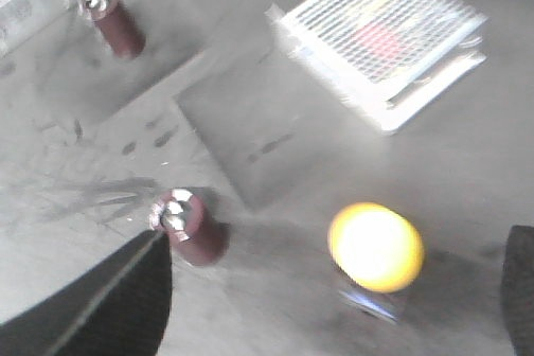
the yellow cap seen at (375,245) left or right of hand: right
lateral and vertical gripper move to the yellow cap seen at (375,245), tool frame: 0.8 inches to the right and 2.8 inches down
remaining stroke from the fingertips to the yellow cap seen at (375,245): 4.6 inches
